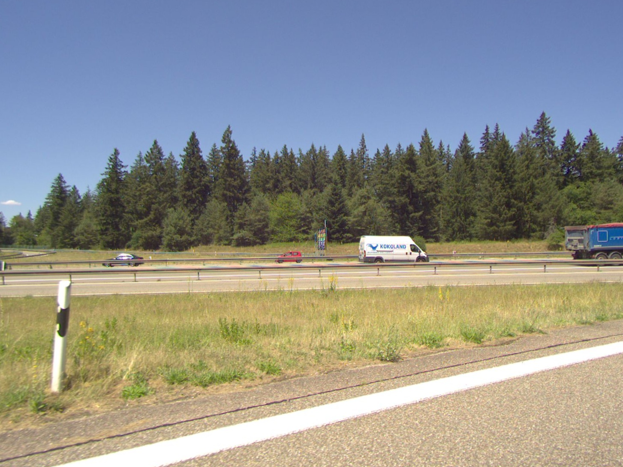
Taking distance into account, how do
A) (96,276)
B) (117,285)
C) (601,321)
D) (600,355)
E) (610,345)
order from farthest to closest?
(96,276), (117,285), (601,321), (610,345), (600,355)

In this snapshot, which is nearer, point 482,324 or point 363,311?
point 482,324

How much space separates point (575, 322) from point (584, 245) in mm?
33329

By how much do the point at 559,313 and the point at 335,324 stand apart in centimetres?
525

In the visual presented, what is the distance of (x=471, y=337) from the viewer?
654 cm

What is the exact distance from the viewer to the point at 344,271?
31.4 m

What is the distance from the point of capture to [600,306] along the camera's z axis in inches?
401

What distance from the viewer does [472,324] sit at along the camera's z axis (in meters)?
7.69

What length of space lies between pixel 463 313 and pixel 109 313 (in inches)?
291

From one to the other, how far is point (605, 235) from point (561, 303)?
32582 mm

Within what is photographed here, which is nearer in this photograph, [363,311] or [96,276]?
[363,311]

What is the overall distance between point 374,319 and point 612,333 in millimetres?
3765

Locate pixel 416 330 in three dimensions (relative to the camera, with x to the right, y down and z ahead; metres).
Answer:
(1.68, 1.51, 6.87)

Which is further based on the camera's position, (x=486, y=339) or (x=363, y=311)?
(x=363, y=311)

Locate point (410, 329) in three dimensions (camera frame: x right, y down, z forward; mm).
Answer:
(1604, 1519, 6967)

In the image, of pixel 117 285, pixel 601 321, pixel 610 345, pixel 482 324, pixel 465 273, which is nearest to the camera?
pixel 610 345

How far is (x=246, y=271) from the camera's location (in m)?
31.8

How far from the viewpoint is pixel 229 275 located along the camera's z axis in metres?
29.4

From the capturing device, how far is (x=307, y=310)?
8.74 m

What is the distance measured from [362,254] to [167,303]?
28612 mm

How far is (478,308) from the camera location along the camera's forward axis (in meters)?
8.85

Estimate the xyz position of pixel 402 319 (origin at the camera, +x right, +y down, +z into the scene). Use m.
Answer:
(1.57, 1.45, 7.43)

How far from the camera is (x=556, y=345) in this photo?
6156 millimetres
